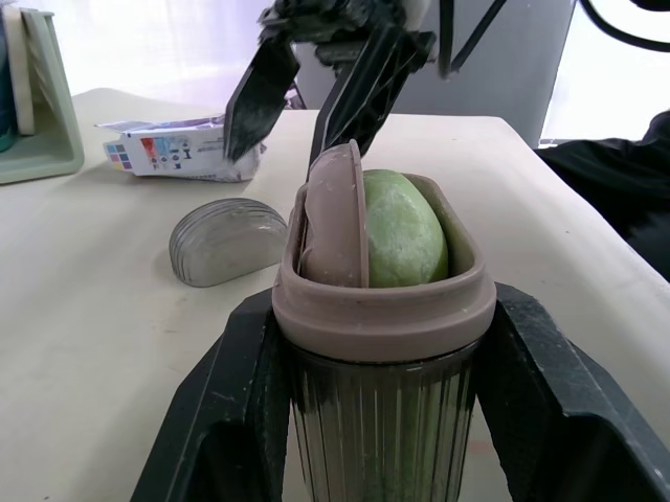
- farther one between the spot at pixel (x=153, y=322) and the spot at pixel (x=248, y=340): the spot at pixel (x=153, y=322)
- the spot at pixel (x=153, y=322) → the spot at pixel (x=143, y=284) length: 4 cm
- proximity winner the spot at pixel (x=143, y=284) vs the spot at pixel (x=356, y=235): the spot at pixel (x=356, y=235)
